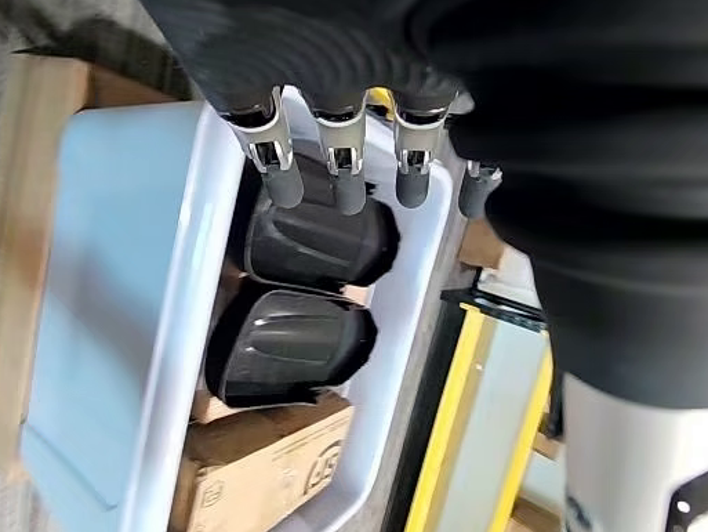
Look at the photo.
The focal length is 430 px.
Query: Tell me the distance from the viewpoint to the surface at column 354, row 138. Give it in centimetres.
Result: 14.2 cm
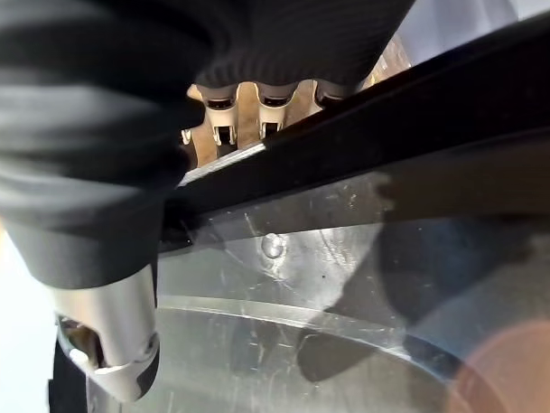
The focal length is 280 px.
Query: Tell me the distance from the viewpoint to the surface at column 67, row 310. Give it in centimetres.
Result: 6.1 cm
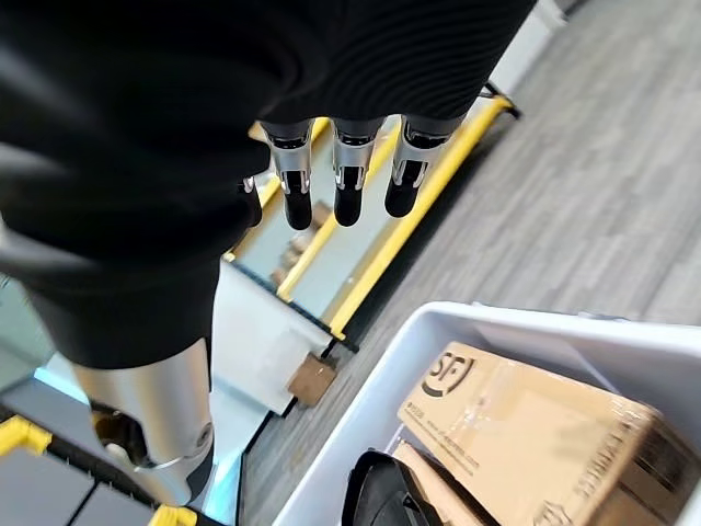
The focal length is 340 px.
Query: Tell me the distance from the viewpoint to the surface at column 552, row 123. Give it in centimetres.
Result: 125.1 cm
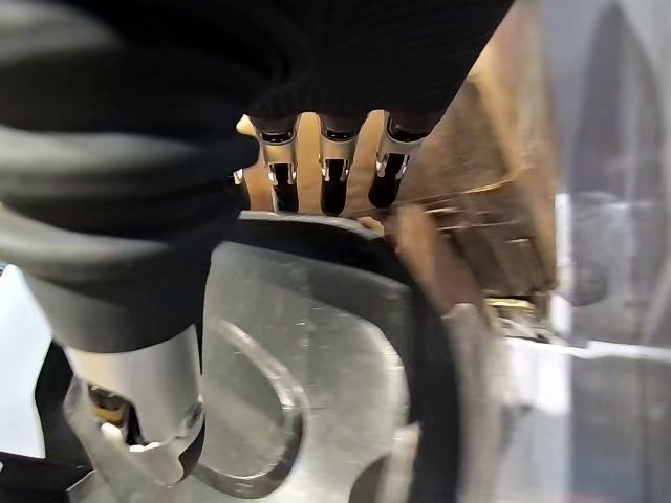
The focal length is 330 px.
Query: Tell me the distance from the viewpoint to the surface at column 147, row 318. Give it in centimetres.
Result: 6.1 cm
